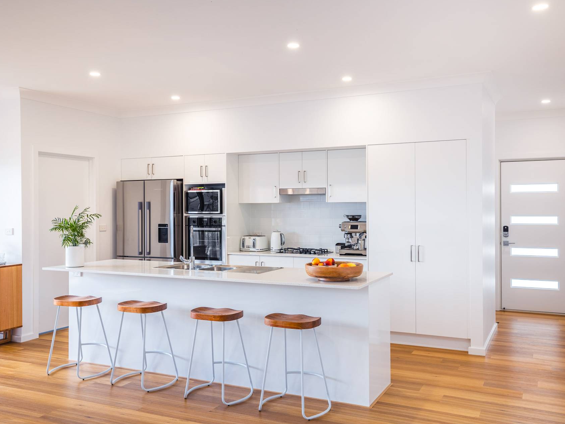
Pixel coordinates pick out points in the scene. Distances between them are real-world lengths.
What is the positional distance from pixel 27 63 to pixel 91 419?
9.98 feet

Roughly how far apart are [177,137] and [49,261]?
81.5 inches

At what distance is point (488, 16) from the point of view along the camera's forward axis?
3.25 m

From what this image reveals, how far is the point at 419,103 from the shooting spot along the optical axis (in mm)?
4792

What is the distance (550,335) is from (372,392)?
3.03 metres

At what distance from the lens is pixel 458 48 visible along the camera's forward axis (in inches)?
152

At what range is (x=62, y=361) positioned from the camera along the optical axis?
171 inches

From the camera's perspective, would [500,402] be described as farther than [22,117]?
No

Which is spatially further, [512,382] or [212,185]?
[212,185]

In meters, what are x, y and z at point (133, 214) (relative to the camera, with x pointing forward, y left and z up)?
(6.04, 1.86, -0.04)

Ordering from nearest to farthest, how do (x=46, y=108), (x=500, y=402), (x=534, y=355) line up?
(x=500, y=402) → (x=534, y=355) → (x=46, y=108)

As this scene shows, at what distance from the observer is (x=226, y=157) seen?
572 cm

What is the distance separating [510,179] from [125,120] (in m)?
5.22

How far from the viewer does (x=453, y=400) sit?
341 cm

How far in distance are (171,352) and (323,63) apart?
9.08ft

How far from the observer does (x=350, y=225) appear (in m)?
5.37

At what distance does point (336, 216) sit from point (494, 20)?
9.83ft

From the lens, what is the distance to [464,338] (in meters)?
4.66

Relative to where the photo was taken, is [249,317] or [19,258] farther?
[19,258]

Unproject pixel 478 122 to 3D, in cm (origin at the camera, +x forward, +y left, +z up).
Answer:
(457, -187, 85)

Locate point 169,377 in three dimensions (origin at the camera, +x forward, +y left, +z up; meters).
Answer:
(3.94, 0.93, -1.35)

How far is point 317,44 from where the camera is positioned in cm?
378

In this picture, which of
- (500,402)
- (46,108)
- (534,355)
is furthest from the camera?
(46,108)
